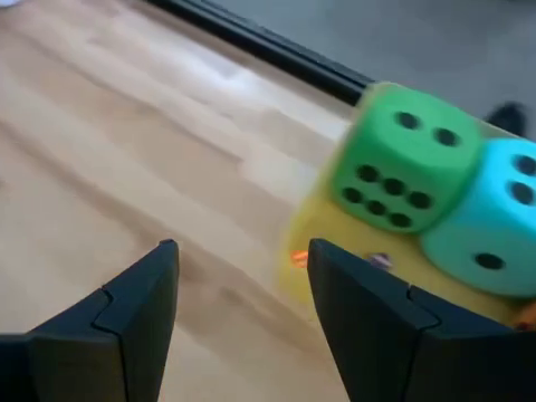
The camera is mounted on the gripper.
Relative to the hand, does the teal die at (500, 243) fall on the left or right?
right

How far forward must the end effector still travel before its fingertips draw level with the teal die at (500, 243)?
10.9 centimetres

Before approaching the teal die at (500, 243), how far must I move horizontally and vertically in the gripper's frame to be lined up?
17.0 centimetres right, 5.1 centimetres down

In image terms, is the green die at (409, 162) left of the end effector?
nope

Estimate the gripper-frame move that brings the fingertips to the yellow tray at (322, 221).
7.5 centimetres right, 6.7 centimetres down, 17.8 centimetres forward

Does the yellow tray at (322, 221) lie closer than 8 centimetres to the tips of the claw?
nope

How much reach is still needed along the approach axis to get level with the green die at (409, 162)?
13.4 centimetres

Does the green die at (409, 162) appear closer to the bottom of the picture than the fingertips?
nope

